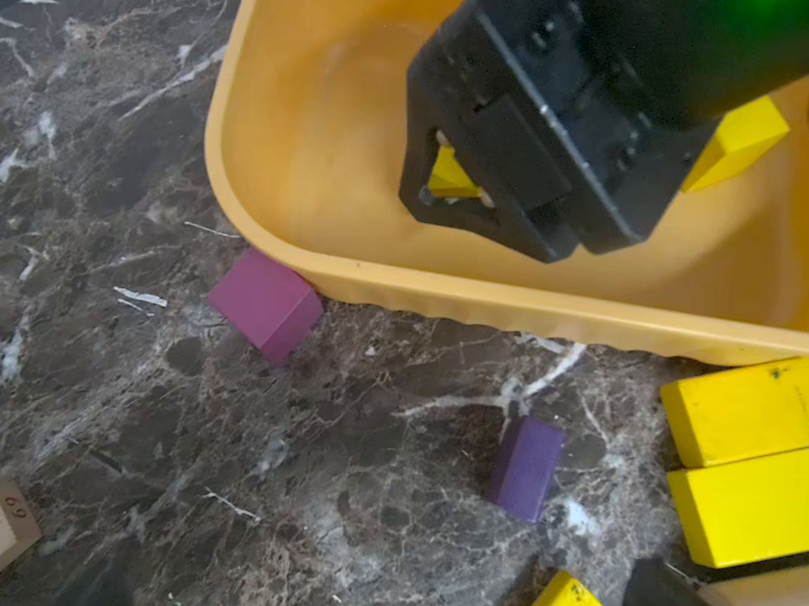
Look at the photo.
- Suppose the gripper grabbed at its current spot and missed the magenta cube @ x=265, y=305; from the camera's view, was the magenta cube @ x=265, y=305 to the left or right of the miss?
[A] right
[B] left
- B
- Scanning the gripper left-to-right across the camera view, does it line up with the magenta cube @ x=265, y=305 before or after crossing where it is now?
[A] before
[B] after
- A
